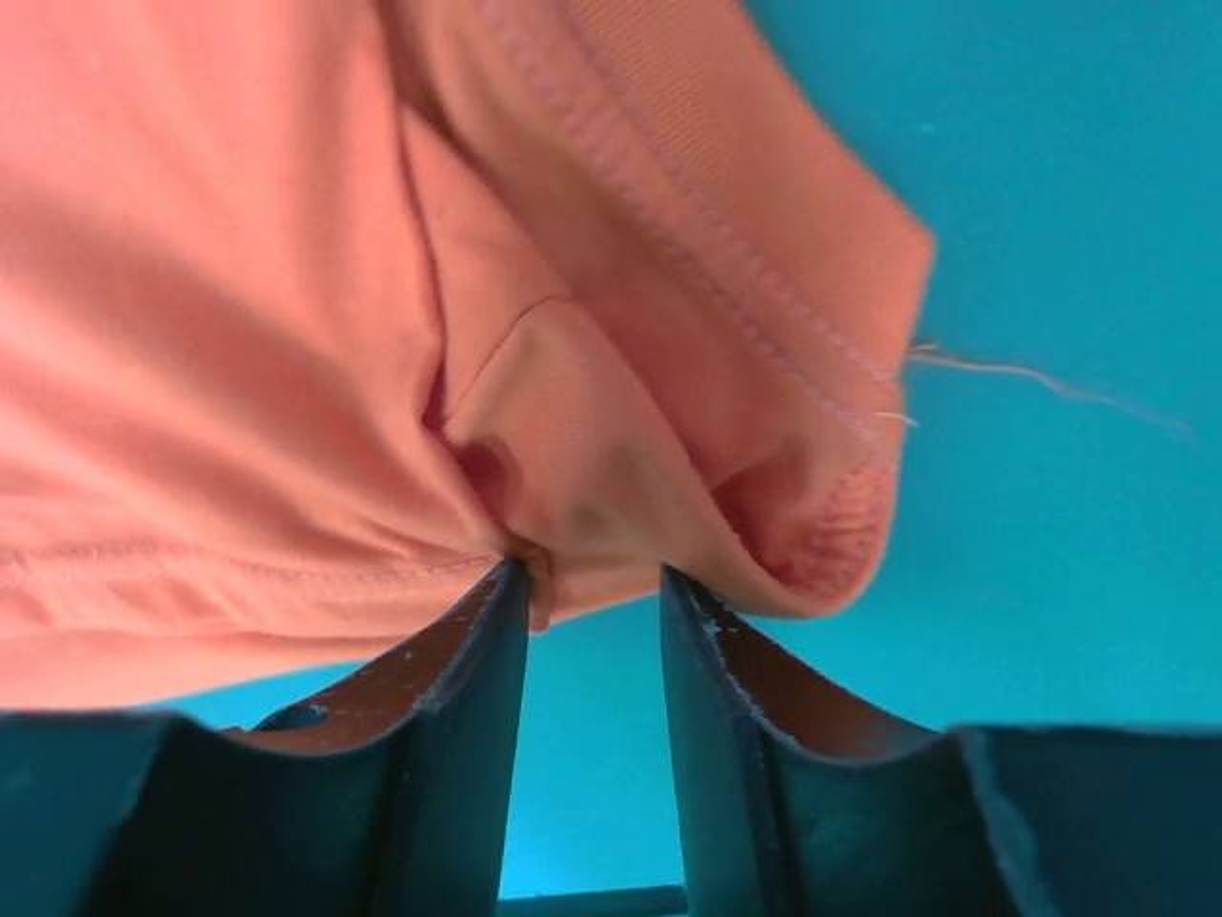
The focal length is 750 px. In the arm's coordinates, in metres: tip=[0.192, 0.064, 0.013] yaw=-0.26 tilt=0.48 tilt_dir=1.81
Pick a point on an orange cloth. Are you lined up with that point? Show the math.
Orange cloth: pixel (631, 478)
Where the gripper would land: (592, 566)
Error right in the image ~ 0.010 m
Error up in the image ~ 0.026 m
Image right, in the arm's axes = (cos(yaw), sin(yaw)) = (cos(-0.26), sin(-0.26)) = (0.966, -0.257)
Image up, in the arm's axes = (-sin(yaw), cos(yaw)) = (0.257, 0.966)
Move = error right * image right + error up * image up = 0.010 * (0.966, -0.257) + 0.026 * (0.257, 0.966) = (0.016, 0.023) m
Target = tip + move = (0.192, 0.064) + (0.016, 0.023) = (0.208, 0.087) m
Distance to move = sqrt(0.016**2 + 0.023**2) = 0.028 m
Lined up (within 0.02 m)? 0.028 >= 0.02, so no
